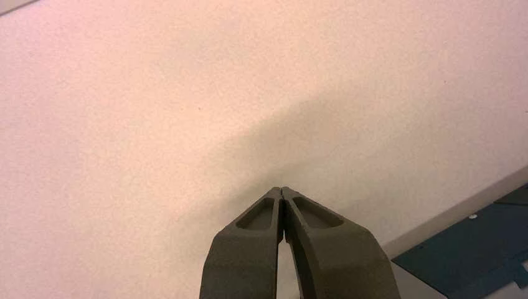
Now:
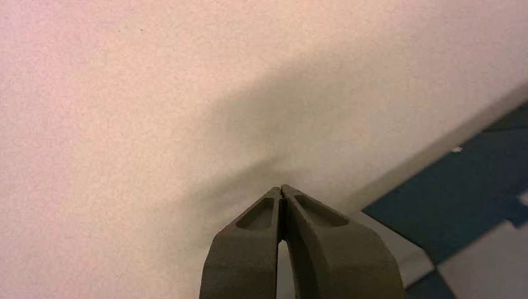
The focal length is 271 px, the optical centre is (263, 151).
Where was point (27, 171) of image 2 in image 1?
[111, 220]
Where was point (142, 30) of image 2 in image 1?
[206, 112]
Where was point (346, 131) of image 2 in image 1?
[366, 193]
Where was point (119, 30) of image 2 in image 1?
[189, 112]
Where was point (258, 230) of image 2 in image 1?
on the gripper
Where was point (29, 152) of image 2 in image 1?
[114, 205]
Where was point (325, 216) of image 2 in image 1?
on the gripper
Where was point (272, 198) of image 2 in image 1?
on the gripper
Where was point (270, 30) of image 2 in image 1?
[305, 113]
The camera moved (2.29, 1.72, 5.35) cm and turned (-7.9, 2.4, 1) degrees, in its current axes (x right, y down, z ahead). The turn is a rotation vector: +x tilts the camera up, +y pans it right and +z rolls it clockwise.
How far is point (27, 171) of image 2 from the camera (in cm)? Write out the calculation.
In image 1: (111, 220)
Lens distortion: small
Corrected for the turn = (111, 220) rotated by (7.9, -2.4, -1) degrees = (101, 185)
Parallax in x = 101 − 27 = 74 px
Pixels from centre = 101 − 263 = -162 px
Depth = (focal length × move right − pixels from centre × move ahead) ÷ parallax = (271 × 2.29 − (-162) × 5.35) ÷ 74 = (620.59 − (-866.7)) ÷ 74 = 1487.29 ÷ 74 = 20.1 cm
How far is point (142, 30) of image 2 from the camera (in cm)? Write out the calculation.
In image 1: (206, 112)
Lens distortion: small
Corrected for the turn = (206, 112) rotated by (7.9, -2.4, -1) degrees = (191, 73)
Parallax in x = 191 − 142 = 49 px
Pixels from centre = 191 − 263 = -72 px
Depth = (focal length × move right − pixels from centre × move ahead) ÷ parallax = (271 × 2.29 − (-72) × 5.35) ÷ 49 = (620.59 − (-385.2)) ÷ 49 = 1005.79 ÷ 49 = 20.5 cm
